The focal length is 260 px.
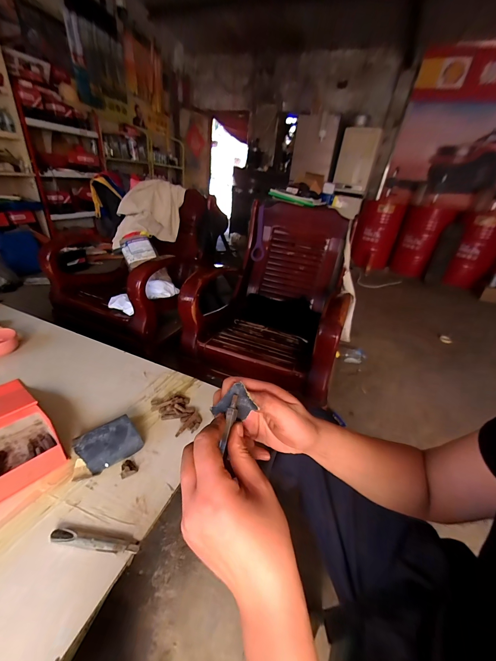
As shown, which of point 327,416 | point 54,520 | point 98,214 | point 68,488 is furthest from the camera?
point 98,214

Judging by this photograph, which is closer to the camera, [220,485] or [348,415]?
[220,485]

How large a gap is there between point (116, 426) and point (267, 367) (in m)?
0.648

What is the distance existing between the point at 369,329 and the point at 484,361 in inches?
29.57

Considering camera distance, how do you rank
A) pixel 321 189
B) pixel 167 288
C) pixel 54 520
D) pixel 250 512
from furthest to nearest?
pixel 321 189, pixel 167 288, pixel 54 520, pixel 250 512

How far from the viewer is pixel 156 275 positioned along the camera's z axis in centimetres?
151.9

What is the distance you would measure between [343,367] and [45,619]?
1529 mm

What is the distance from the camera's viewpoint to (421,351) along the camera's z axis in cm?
185.5

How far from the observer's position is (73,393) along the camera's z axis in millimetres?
675

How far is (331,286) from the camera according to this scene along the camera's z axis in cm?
144.6

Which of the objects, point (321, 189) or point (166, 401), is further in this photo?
point (321, 189)

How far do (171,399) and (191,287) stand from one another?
0.582m

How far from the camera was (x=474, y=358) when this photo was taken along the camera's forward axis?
183.2 cm

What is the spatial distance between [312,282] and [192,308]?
2.256ft

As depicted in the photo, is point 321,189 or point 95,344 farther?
point 321,189

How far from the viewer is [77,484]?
49.2cm

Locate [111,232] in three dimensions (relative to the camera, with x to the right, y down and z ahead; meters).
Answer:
(-1.024, -0.737, 1.979)

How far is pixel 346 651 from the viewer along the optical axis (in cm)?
42.8

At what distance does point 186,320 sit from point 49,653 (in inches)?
38.62

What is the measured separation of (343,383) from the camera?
1.440m

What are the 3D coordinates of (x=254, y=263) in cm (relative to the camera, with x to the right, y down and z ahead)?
(3.8, -38.2, 150.7)

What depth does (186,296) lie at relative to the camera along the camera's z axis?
1.139 m

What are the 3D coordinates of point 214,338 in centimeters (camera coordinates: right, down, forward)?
(-15.2, 3.8, 120.3)
